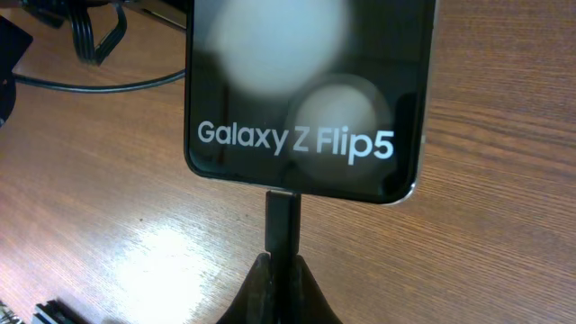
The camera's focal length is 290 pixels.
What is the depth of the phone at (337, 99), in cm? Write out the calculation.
True span ≈ 6.8 cm
Opposite edges: (185, 95), (425, 102)
Span in pixels = √((425 − 185)² + (102 − 95)²) = 240 px
Distance from the camera = focal length × true span / span in pixels = 290 × 6.8 / 240 = 8.2 cm
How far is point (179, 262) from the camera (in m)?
0.331
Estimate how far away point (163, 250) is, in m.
0.343
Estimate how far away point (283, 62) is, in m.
0.079
